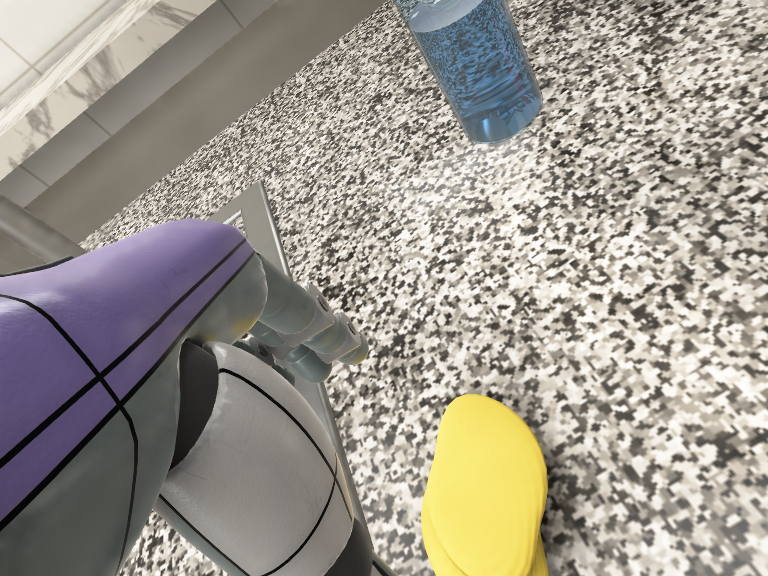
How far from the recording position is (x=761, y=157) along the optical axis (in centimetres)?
34.8

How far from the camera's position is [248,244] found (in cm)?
13.3

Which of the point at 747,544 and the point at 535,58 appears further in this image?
the point at 535,58

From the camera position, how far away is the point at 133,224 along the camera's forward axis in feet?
2.637

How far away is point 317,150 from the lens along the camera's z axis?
2.120ft

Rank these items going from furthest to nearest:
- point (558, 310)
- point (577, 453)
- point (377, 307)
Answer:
point (377, 307), point (558, 310), point (577, 453)

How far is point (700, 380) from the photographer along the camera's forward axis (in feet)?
0.961

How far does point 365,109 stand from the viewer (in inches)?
25.28

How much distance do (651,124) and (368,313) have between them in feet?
0.856

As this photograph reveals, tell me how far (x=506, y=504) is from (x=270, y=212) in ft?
1.420

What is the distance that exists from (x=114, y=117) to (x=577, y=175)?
3.414 ft

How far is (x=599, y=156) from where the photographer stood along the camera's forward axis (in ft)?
1.369

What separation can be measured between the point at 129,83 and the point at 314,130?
63.9 centimetres

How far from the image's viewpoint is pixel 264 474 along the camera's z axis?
0.087 m

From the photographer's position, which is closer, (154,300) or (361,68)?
(154,300)

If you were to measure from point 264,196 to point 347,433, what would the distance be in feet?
1.138

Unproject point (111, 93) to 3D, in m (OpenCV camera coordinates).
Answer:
(-0.551, -0.393, 1.101)

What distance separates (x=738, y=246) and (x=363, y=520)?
0.283m

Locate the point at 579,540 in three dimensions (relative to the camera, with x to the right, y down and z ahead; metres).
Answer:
(0.101, 0.130, 0.280)

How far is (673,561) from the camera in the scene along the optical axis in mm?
256

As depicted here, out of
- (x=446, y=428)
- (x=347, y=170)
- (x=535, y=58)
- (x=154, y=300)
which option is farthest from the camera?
(x=347, y=170)

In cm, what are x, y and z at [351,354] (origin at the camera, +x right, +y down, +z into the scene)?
(-1.2, 2.5, 20.5)

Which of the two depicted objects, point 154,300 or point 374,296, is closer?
point 154,300
